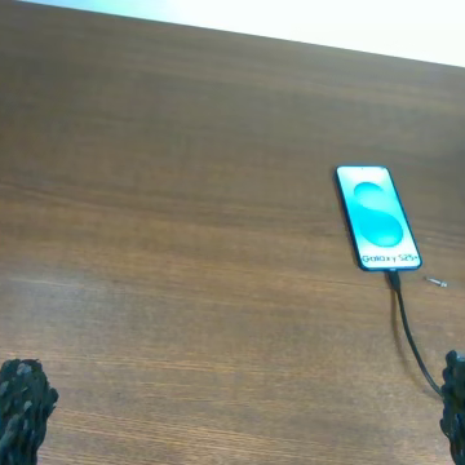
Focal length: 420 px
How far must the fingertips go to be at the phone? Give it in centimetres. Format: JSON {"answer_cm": 45.0}
